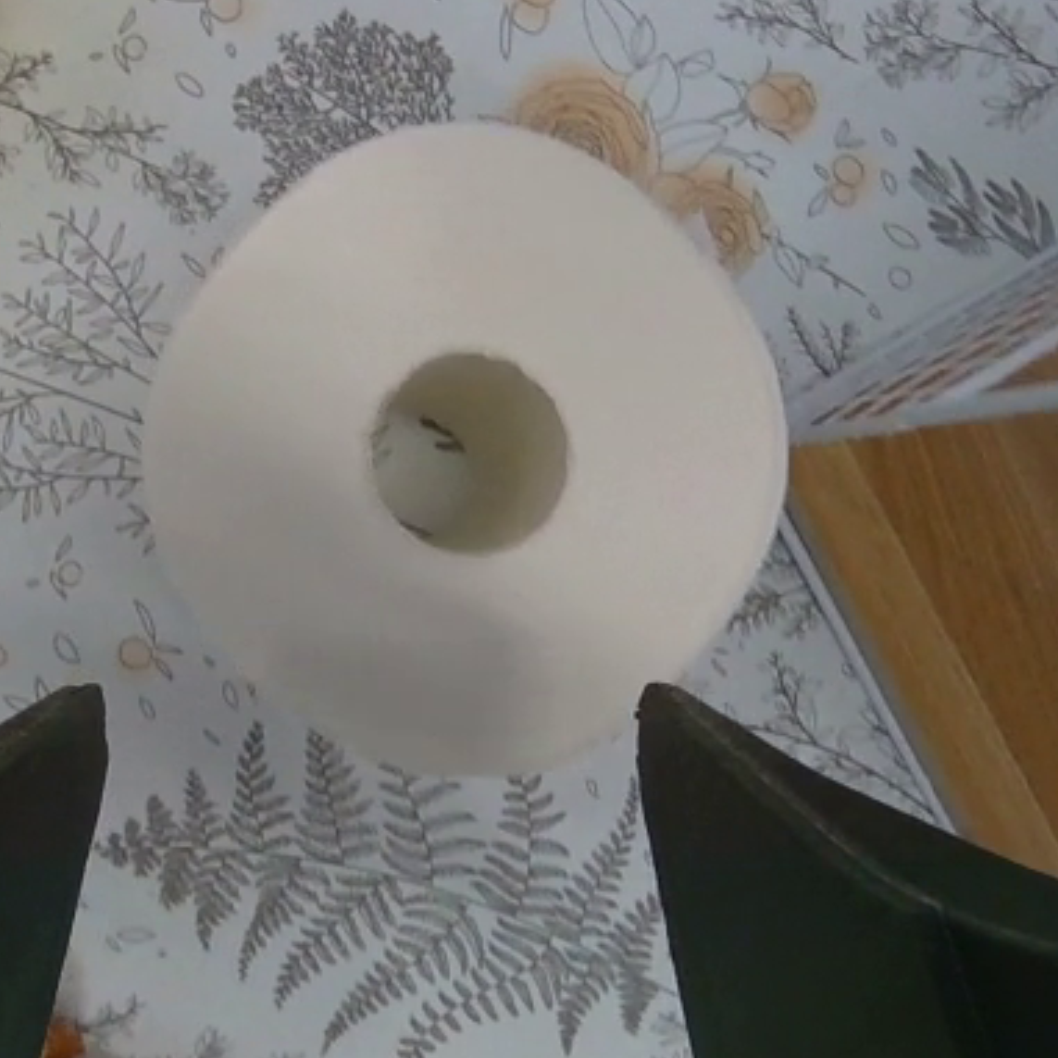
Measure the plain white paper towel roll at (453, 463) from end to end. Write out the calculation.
Physical size ≈ 10.6 cm
Edges: (245, 672), (683, 234)
Size in the image = √((683 − 245)² + (672 − 234)²) = 619 px
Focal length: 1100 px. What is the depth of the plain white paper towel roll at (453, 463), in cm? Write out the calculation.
Distance = focal length × physical size / size in the image = 1100 × 10.6 / 619 = 18.8 cm
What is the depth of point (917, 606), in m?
0.29
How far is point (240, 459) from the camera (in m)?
0.18
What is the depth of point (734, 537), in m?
0.19
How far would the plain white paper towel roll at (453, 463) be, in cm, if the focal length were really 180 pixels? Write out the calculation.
Distance = focal length × physical size / size in the image = 180 × 10.6 / 619 = 3.1 cm
